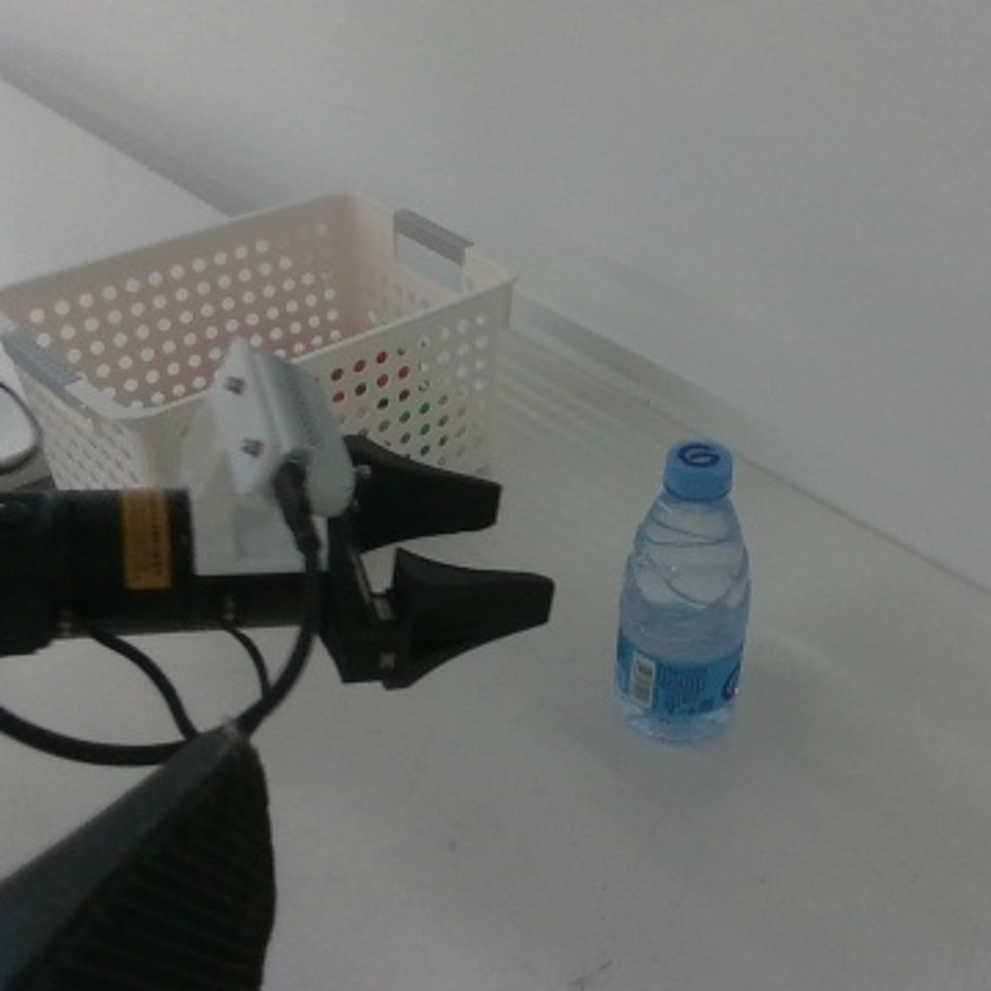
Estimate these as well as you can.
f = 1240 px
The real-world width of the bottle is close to 6.2 cm.
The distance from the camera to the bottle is 58.1 cm.
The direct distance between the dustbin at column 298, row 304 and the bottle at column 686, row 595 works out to 41.7 cm.
